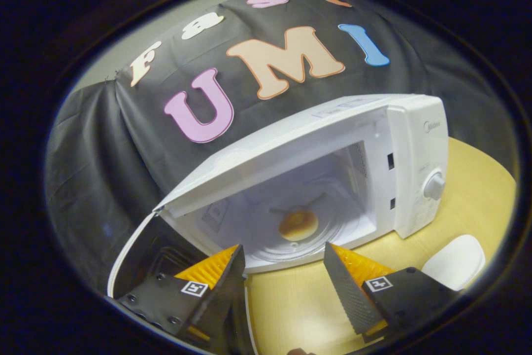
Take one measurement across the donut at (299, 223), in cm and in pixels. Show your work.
Real span ≈ 8.3 cm
Opposite edges: (279, 232), (317, 219)
Span in pixels = √((317 - 279)² + (232 - 219)²) = 40 px
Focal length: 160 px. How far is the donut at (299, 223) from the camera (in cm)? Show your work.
Depth = focal length × real span / span in pixels = 160 × 8.3 / 40 = 33.2 cm
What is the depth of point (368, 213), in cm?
24.4
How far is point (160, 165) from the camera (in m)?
0.567
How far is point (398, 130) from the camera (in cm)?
12.2
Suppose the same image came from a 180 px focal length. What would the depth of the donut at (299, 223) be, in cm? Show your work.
Depth = focal length × real span / span in pixels = 180 × 8.3 / 40 = 37.4 cm
